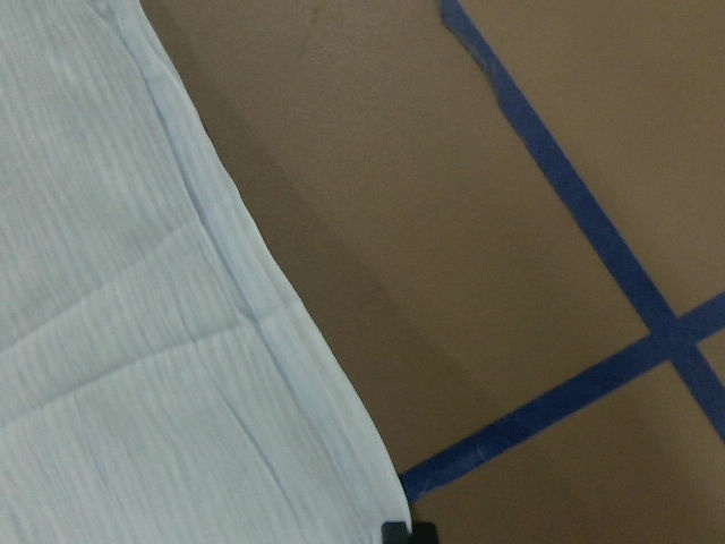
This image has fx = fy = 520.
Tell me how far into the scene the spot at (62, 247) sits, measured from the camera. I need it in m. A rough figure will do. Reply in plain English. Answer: The z-distance from the camera to the spot at (62, 247) is 0.21 metres.
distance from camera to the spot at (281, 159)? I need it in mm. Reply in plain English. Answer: Along the camera's viewing axis, the spot at (281, 159) is 205 millimetres out.
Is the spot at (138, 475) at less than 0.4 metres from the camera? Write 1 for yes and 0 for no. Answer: 1
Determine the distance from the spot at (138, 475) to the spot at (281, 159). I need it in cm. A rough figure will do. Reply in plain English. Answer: The 3D distance between the spot at (138, 475) and the spot at (281, 159) comes to 13 centimetres.
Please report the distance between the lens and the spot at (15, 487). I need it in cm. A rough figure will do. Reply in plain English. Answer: Seen from the camera, the spot at (15, 487) lies at a depth of 20 centimetres.
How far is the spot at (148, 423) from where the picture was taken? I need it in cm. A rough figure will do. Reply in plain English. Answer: The spot at (148, 423) is at a depth of 20 centimetres.
